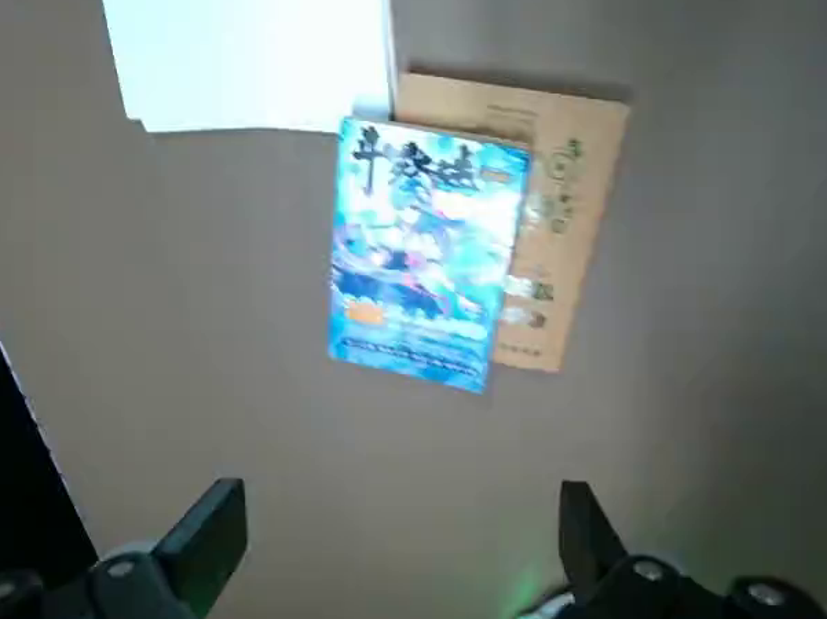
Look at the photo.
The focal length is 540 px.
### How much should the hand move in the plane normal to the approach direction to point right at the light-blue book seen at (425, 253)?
left 0.3 centimetres, then up 6.5 centimetres

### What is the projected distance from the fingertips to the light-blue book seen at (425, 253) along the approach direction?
28.2 centimetres

